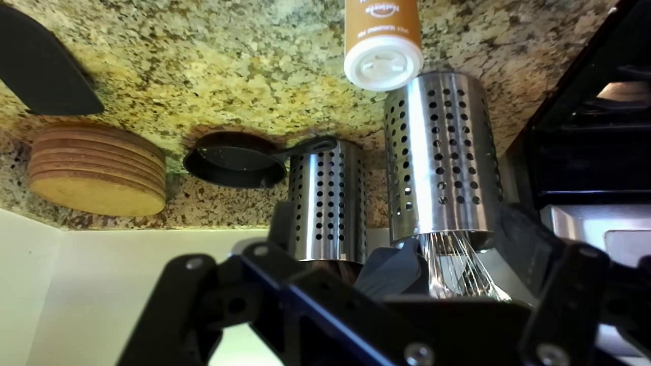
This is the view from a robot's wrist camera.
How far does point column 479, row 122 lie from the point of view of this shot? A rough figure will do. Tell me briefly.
Measured from the camera, point column 479, row 122 is 39 cm away.
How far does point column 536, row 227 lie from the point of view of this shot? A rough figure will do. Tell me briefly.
Measured from the camera, point column 536, row 227 is 13 cm away.
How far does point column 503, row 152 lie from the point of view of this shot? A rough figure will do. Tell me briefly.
Measured from the camera, point column 503, row 152 is 58 cm away.
